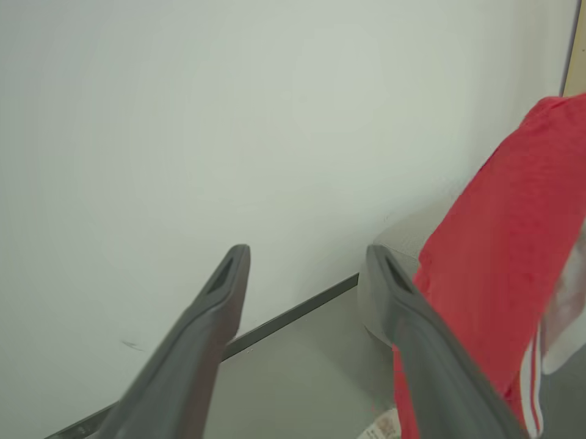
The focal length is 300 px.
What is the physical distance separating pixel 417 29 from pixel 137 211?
92.6cm

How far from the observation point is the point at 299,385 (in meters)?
0.748

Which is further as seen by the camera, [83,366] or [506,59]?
[506,59]

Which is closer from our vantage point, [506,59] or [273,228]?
[273,228]

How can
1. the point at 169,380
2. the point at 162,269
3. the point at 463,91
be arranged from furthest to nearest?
the point at 463,91, the point at 162,269, the point at 169,380

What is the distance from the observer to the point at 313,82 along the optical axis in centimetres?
76.2

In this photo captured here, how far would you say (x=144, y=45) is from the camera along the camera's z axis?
570mm

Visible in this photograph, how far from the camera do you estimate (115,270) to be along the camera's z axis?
0.652m

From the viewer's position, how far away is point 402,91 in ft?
3.014

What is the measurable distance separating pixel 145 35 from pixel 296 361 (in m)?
0.835

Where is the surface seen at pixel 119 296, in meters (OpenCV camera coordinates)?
(-0.385, 0.172, 0.669)

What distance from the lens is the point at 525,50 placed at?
1.207 metres

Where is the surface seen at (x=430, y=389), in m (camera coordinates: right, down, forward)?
(0.031, 0.039, 0.063)

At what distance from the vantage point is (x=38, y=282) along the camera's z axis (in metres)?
0.587

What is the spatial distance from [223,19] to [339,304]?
87.8cm

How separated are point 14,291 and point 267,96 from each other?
0.651 metres

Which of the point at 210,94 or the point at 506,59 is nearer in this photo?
the point at 210,94

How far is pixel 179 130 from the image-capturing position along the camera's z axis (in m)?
0.644

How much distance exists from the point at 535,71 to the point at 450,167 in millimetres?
714

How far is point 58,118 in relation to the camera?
0.541 metres

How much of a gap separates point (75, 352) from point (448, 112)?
1321 millimetres

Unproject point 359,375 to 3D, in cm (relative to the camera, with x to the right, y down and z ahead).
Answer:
(17.6, 41.7, 75.5)

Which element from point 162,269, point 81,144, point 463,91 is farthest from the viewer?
point 463,91
